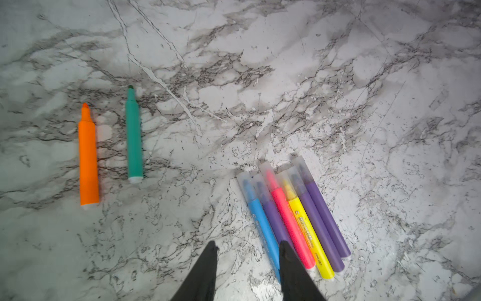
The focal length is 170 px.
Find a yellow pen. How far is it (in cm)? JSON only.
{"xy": [323, 265], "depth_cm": 20.0}
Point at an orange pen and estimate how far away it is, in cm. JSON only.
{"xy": [87, 149], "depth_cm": 19.5}
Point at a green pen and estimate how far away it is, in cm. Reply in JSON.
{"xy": [132, 113], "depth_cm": 21.1}
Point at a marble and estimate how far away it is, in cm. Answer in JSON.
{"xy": [346, 84], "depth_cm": 27.9}
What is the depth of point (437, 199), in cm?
25.2
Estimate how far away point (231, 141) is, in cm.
23.2
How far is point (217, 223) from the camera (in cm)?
20.6
